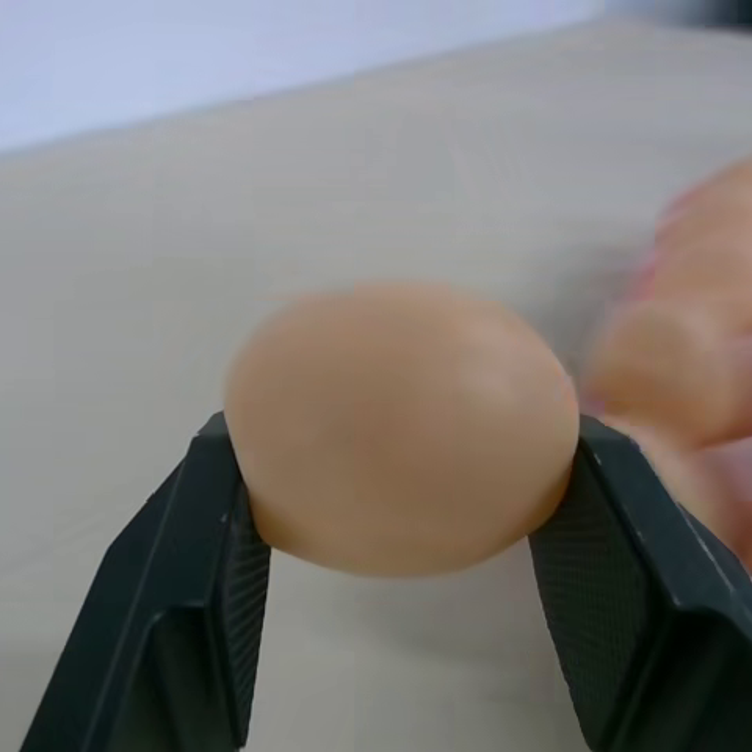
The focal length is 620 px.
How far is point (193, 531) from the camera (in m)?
0.07
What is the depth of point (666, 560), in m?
0.06
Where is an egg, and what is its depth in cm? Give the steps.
Position in the image: (401, 414)
Edges: (229, 429), (577, 429)
Apparent span = 577 - 229 = 348 px
Real span: about 4.3 cm
Depth = focal length * real span / apparent span = 620 * 4.3 / 348 = 7.7 cm
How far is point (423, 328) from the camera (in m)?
0.08
